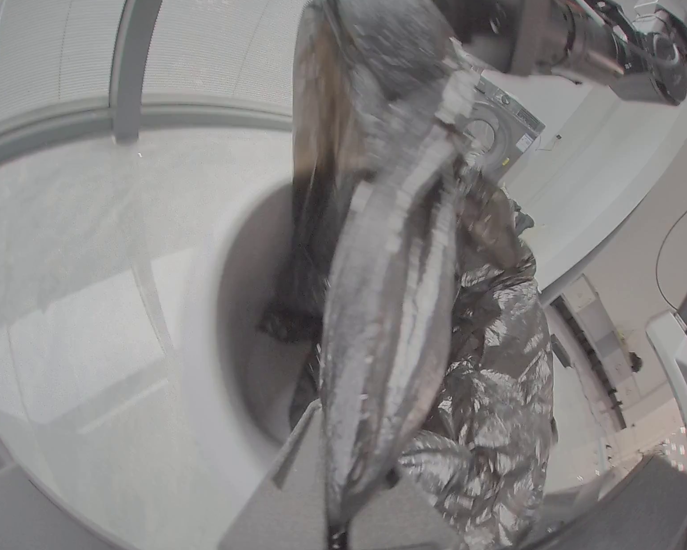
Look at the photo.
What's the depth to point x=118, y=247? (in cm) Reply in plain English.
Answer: The camera sees point x=118, y=247 at a depth of 26.3 cm.
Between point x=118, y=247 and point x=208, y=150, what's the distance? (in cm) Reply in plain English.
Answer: The vector from point x=118, y=247 to point x=208, y=150 has a length of 40.8 cm.
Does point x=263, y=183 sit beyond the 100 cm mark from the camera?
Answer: no
